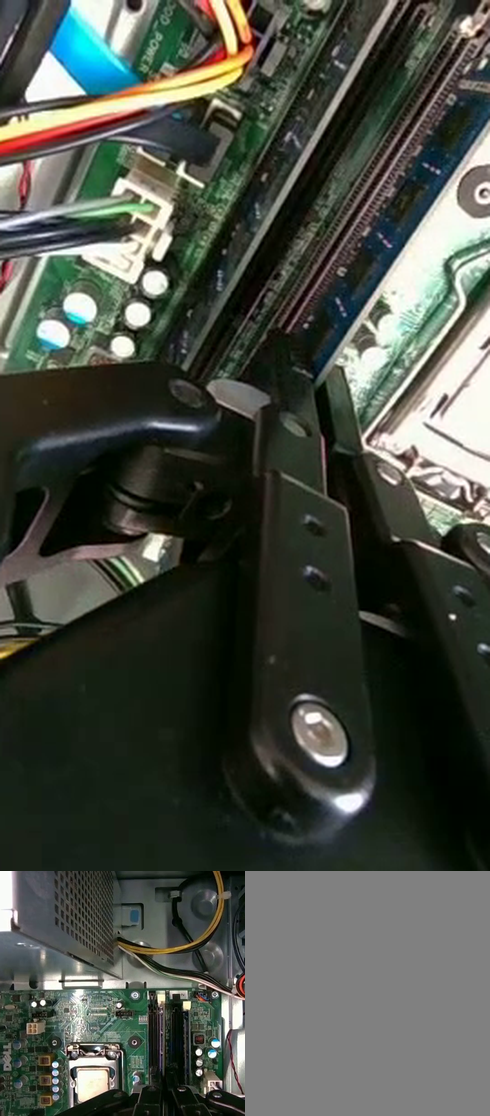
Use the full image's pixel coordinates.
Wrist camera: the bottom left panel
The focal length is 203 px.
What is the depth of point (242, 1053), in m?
0.197
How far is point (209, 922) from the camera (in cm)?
19.5
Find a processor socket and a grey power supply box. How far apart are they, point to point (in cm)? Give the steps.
Processor socket: at (92, 1080), depth: about 18.1 cm
Grey power supply box: at (64, 917), depth: about 7.2 cm
Offset across the image: about 10.6 cm
Depth offset = 18.1 - 7.2 = 10.9 cm
Distance = sqrt(offset across the image^2 + depth offset^2) = sqrt(10.6^2 + 10.9^2) = 15.2 cm
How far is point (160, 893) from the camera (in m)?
0.196
